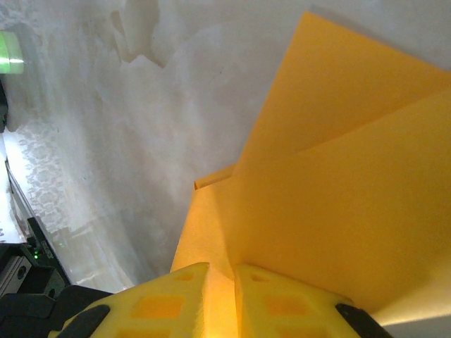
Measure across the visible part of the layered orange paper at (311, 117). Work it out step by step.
Physical span ≈ 6.5 cm
Opposite edges: (311, 14), (311, 284)
Span in the image = 284 − 14 = 270 px
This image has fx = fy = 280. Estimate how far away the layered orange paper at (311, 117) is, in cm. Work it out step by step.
Depth = focal length × physical span ÷ span in the image = 280 × 6.5 ÷ 270 = 6.7 cm
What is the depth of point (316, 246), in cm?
6.9
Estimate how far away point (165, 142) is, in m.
0.112
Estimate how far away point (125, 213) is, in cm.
16.0
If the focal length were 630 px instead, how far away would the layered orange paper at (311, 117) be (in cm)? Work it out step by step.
Depth = focal length × physical span ÷ span in the image = 630 × 6.5 ÷ 270 = 15.2 cm
